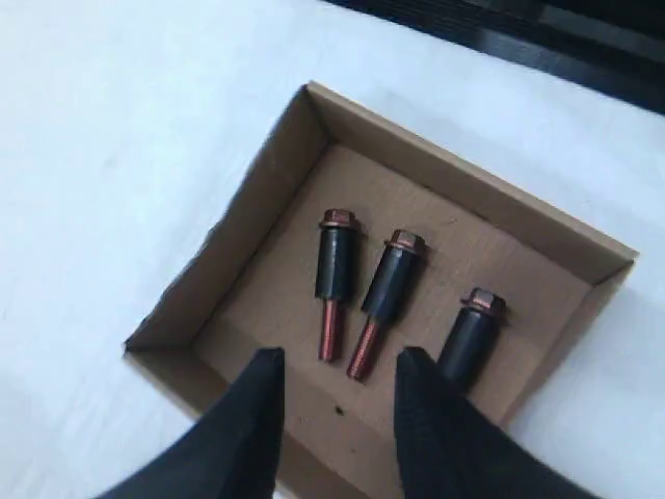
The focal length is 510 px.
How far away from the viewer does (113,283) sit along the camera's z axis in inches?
10.86

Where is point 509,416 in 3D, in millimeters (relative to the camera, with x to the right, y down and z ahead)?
(74, 81, 220)

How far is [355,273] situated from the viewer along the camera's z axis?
9.67 inches

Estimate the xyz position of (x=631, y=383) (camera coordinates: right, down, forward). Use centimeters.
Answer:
(12.3, 6.6, 21.5)

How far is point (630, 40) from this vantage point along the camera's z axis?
10.00 inches

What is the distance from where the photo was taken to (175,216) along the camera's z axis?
275 mm

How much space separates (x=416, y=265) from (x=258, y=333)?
8.5cm

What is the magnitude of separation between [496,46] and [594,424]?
0.187m

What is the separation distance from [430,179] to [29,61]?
0.860 feet

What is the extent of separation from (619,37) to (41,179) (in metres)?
0.324

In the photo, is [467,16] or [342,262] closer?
[342,262]

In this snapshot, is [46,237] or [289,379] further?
[46,237]

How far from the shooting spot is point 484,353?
0.738 feet

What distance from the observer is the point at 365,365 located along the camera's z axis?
0.768 ft

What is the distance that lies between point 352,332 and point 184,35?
0.637 ft

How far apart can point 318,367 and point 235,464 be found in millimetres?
181

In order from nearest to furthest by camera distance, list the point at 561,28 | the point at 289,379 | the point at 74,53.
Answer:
the point at 289,379, the point at 561,28, the point at 74,53

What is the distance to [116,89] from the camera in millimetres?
299

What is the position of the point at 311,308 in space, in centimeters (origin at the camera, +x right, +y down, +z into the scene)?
(-1.3, 4.0, 24.8)

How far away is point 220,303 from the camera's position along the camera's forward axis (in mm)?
259

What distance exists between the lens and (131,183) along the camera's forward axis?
0.935 feet

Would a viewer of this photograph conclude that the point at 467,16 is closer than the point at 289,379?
No

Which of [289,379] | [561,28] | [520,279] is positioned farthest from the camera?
[561,28]
